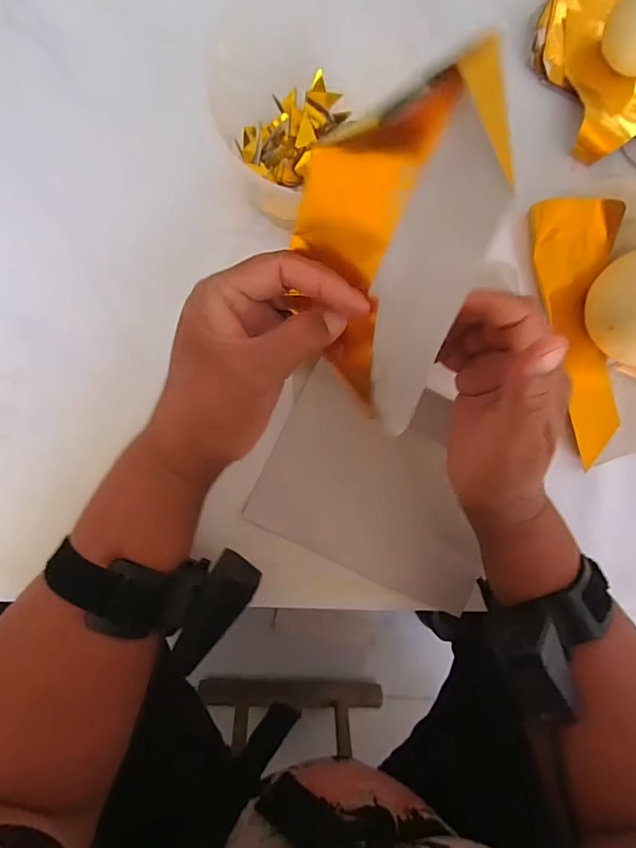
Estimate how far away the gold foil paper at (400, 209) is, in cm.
19.8
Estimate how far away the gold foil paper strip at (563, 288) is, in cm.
33.9
